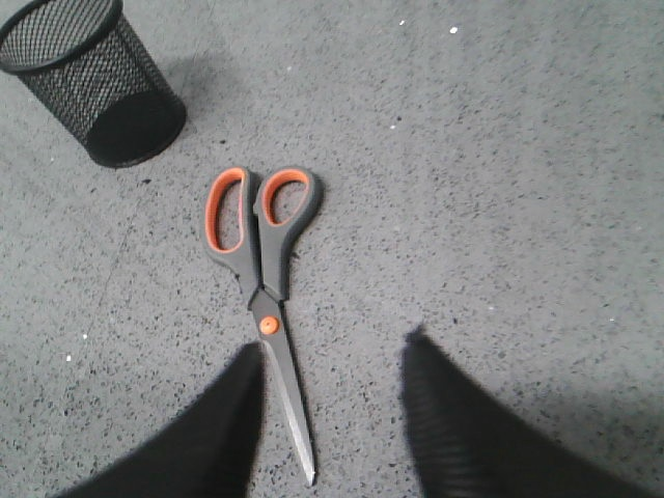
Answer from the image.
distance gripper fingertips→the scissors seen at column 256, row 259? I need it in inches. Digits only.
7.4
